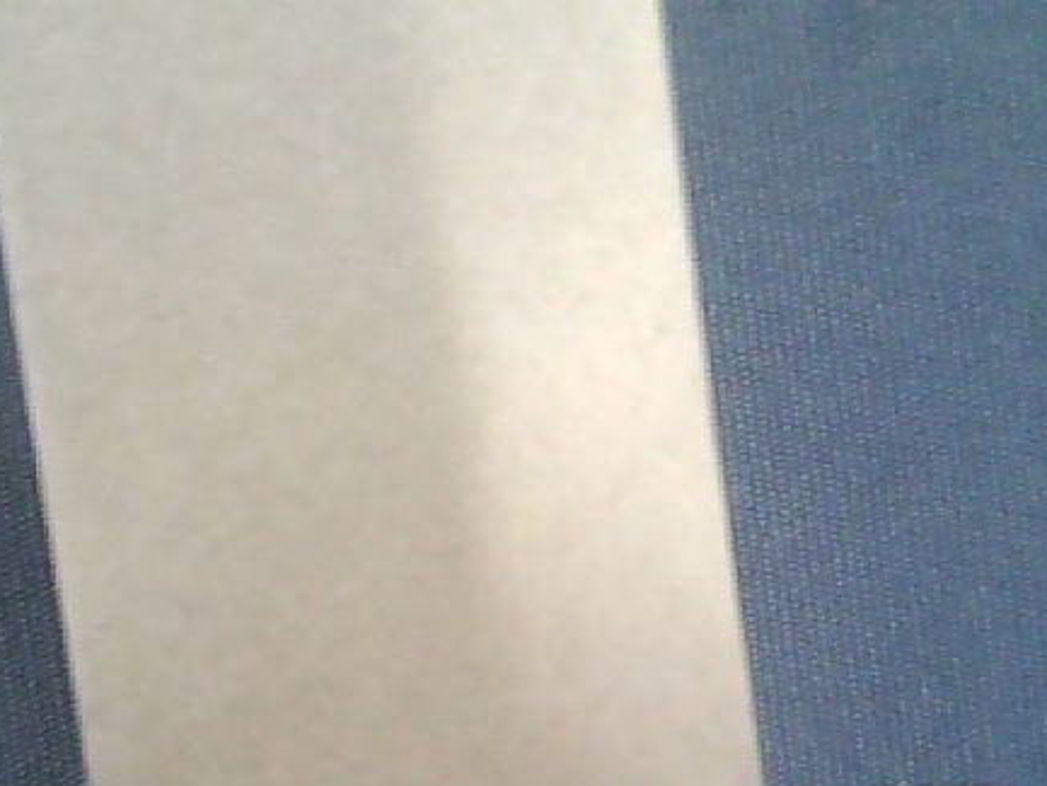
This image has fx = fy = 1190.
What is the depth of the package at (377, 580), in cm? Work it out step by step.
Real size ~ 5.5 cm
Edge pixels: (62, 623), (726, 534)
Size in pixels = sqrt((726 - 62)**2 + (623 - 534)**2) = 670 px
Distance from the camera = focal length * real size / size in pixels = 1190 * 5.5 / 670 = 9.8 cm
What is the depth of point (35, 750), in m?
0.242
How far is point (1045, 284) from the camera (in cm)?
24.3
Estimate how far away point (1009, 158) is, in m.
0.241
